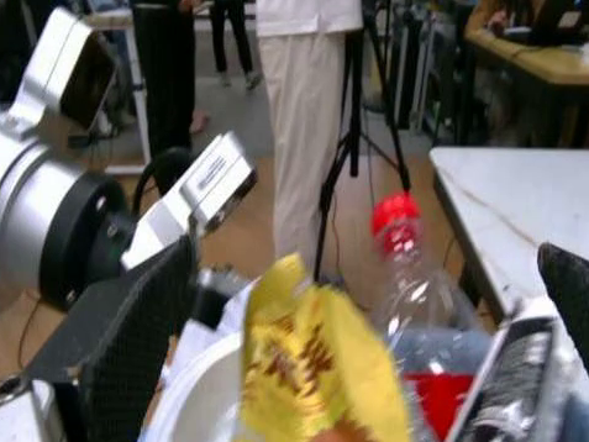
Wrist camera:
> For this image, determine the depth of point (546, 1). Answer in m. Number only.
1.61
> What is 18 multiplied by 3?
It's 54.
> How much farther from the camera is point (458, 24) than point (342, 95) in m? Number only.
1.21
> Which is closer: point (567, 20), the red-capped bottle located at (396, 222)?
red-capped bottle located at (396, 222)
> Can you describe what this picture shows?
It shows a close-up of a crumpled yellow wrapper, a clear bottle with a red cap and other items, with robotic equipment on the left and people standing near a tripod and tables in the background.
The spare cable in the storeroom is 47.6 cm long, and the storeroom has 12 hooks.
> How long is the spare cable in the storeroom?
47.6 cm
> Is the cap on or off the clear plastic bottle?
The red cap is on the bottle.
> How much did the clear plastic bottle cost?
I can't tell the bottle's price from the photo.
